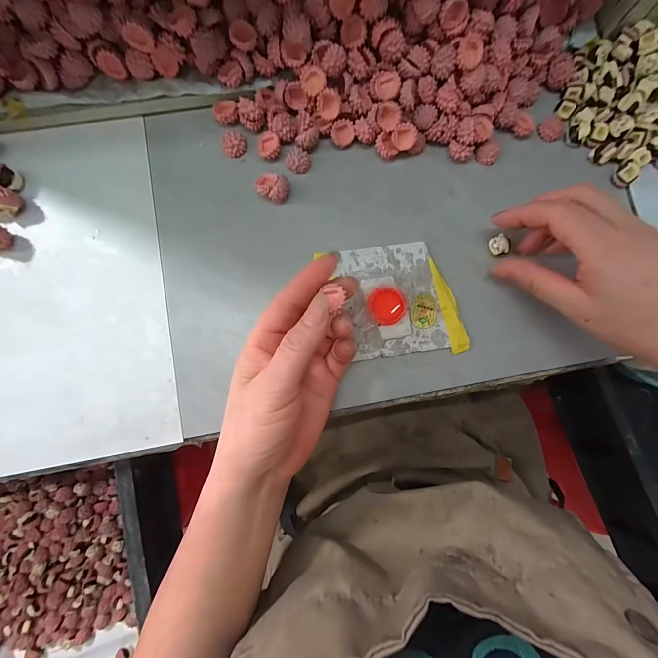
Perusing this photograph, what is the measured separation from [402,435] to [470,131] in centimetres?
28.8

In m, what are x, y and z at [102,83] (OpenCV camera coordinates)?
(-0.182, -0.197, 0.255)

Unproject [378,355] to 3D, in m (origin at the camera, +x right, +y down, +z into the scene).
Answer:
(0.039, 0.021, 0.251)

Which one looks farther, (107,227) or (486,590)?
(107,227)

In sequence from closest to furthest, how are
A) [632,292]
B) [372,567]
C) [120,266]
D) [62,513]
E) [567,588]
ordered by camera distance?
1. [567,588]
2. [632,292]
3. [372,567]
4. [120,266]
5. [62,513]

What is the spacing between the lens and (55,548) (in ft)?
1.513

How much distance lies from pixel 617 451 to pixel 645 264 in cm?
42.9

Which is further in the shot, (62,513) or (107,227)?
(62,513)

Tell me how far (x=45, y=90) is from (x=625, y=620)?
1.617 ft

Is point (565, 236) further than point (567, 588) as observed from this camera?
Yes

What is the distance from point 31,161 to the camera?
0.839 ft

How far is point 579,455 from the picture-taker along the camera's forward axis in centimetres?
55.4

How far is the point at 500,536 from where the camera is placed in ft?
0.683

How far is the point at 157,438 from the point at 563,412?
64.6 cm

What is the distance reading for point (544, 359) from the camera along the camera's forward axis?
26.3 cm

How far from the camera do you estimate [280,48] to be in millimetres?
235

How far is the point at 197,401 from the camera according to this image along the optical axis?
0.816 feet

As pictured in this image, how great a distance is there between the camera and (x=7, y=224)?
9.77 inches

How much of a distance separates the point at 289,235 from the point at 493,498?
10.17 inches

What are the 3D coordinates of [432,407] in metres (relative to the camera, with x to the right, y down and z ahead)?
(0.115, 0.087, 0.351)

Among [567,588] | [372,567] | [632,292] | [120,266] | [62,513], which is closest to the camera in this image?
[567,588]

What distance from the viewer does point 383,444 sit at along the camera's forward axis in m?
0.343

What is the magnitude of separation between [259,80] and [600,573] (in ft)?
1.322
